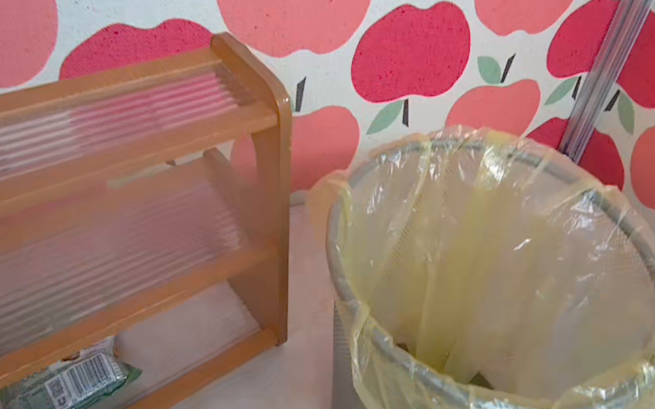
Input: What depth would a depth sensor at the camera report for point (276, 183)?
Output: 42.2 centimetres
Input: Tell me the distance between the camera and point (128, 93).
Output: 38.8 centimetres
Input: How far back from the lens is point (217, 302)?
Output: 62.1 centimetres
Input: How far is point (429, 84) from where the picture was taken?
Output: 74.4 centimetres
Input: Quick check: how far is point (35, 299) from point (118, 130)?
Output: 16.8 centimetres
